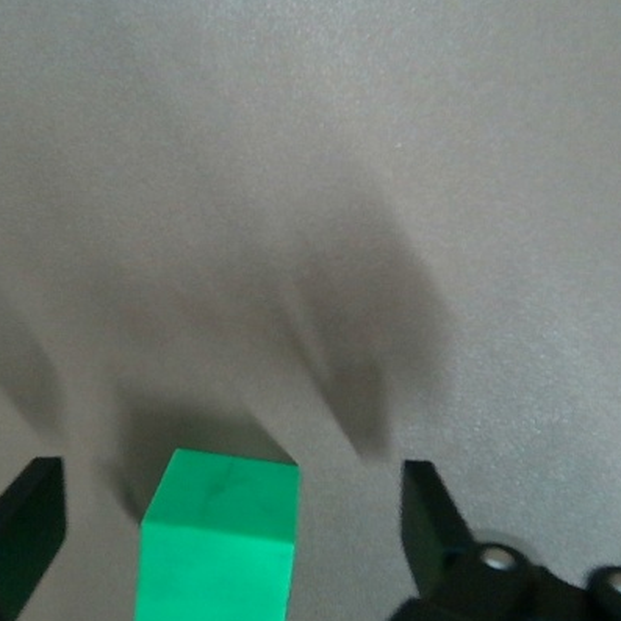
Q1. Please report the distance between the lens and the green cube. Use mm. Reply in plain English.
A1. Around 120 mm.

